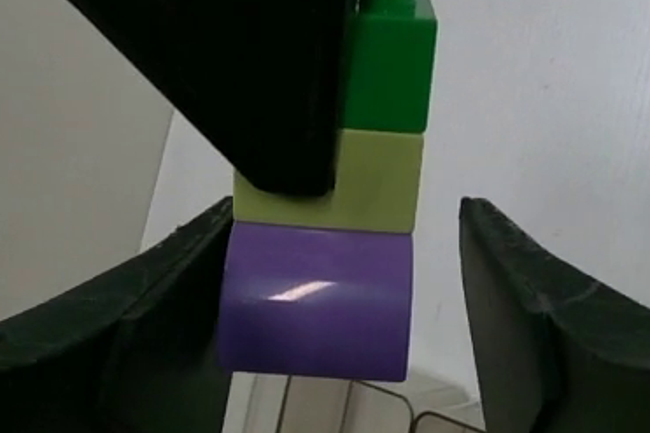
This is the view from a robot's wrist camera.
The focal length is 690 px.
is a 0.02 m opening between the fingers wide enough for the purple brick @ 316,302? (Y/N)
N

If you start at the purple brick @ 316,302 and move toward the green brick @ 395,23 in the picture, do you go down or up?
Up

